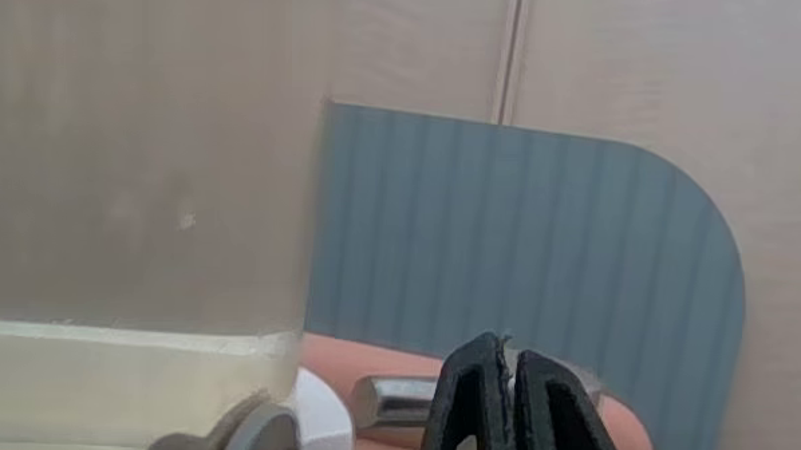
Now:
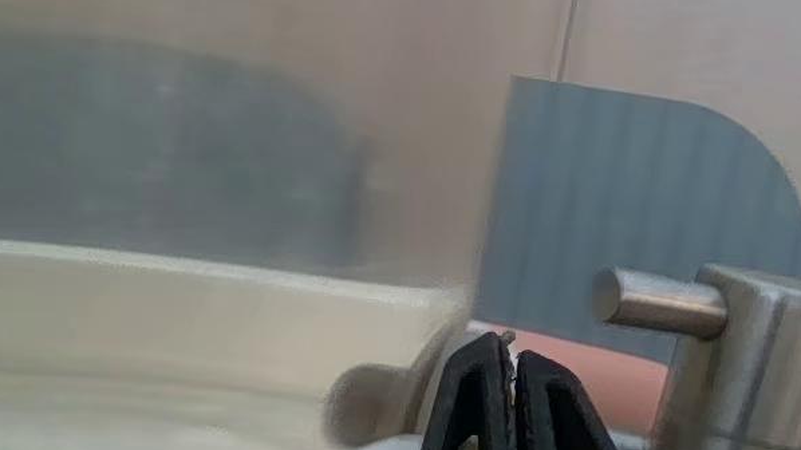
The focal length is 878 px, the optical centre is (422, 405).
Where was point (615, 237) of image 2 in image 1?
[554, 274]
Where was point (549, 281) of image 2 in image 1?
[495, 317]
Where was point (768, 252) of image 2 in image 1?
[703, 284]
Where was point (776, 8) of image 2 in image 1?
[702, 52]
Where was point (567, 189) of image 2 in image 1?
[509, 227]
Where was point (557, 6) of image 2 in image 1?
[495, 52]
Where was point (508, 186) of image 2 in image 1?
[452, 226]
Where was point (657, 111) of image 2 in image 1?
[592, 152]
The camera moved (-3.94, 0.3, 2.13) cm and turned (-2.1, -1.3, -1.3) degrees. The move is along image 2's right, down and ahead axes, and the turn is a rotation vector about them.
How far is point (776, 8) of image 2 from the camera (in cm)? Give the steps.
In image 1: (702, 52)
Lens distortion: small
Corrected for the turn = (702, 52) rotated by (2.1, 1.3, 1.3) degrees = (737, 18)
Shift in x = 737 - 776 = -39 px
Pixels from centre = 737 - 422 = 315 px
Depth = (focal length * move right - pixels from centre * move ahead) / shift = (878 * (-3.94) - 315 * 2.13) / (-39) = (-3459.32 - 670.95) / (-39) = -4130.27 / (-39) = 105.9 cm
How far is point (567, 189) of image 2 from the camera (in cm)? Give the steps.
In image 1: (509, 227)
Lens distortion: small
Corrected for the turn = (509, 227) rotated by (2.1, 1.3, 1.3) degrees = (534, 195)
Shift in x = 534 - 567 = -33 px
Pixels from centre = 534 - 422 = 112 px
Depth = (focal length * move right - pixels from centre * move ahead) / shift = (878 * (-3.94) - 112 * 2.13) / (-33) = (-3459.32 - 238.56) / (-33) = -3697.88 / (-33) = 112.1 cm
